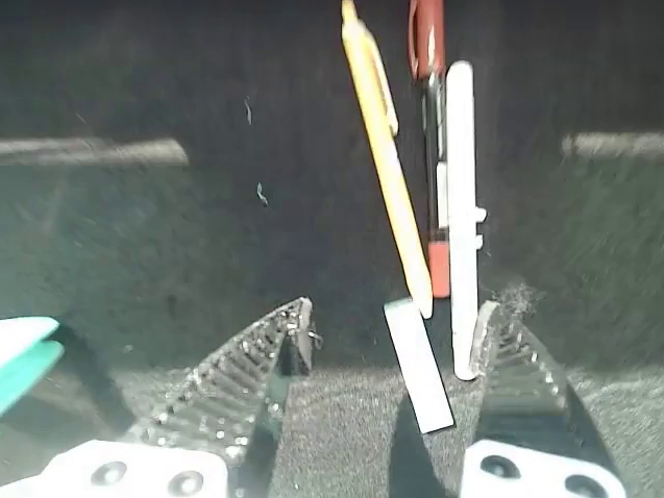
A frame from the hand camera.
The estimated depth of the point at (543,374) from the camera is 10 cm.
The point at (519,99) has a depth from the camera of 24 cm.
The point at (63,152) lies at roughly 26 cm from the camera.
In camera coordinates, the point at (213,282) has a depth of 25 cm.
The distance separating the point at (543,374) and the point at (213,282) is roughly 18 cm.
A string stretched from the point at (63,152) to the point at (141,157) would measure 4 cm.
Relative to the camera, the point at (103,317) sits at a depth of 25 cm.
